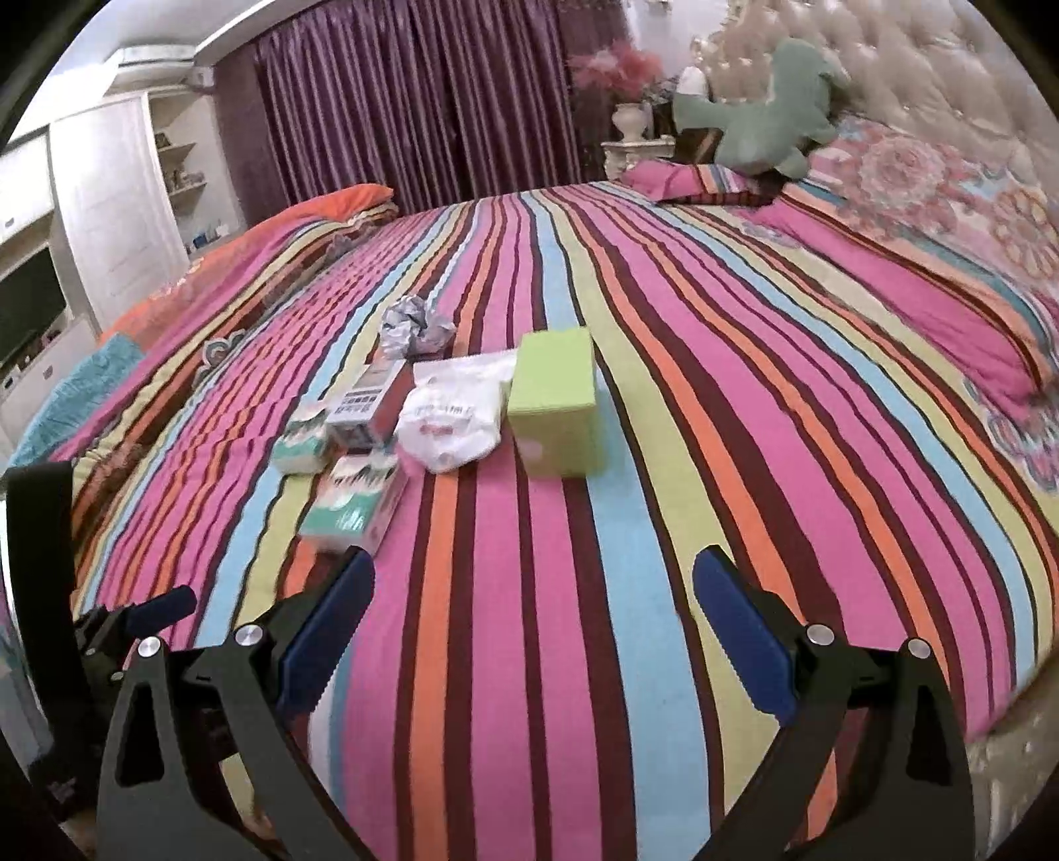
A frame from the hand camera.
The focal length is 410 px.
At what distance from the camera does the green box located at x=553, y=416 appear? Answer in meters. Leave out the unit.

0.212

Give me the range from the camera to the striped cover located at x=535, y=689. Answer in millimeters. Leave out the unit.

152

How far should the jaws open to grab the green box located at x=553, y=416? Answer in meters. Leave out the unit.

0.046

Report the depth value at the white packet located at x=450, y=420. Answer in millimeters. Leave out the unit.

256

